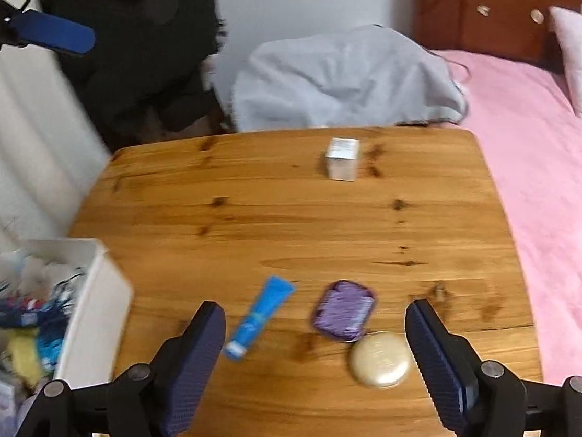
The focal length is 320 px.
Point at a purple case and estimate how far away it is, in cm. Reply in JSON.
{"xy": [343, 310], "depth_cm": 27.3}
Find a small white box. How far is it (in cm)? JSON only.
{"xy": [343, 159], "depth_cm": 37.1}
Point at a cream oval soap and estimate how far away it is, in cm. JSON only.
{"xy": [380, 359], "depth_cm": 24.0}
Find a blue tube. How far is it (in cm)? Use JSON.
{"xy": [259, 317], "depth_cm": 28.5}
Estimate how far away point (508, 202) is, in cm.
46.4
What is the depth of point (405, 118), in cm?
63.5
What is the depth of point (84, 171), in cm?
45.9
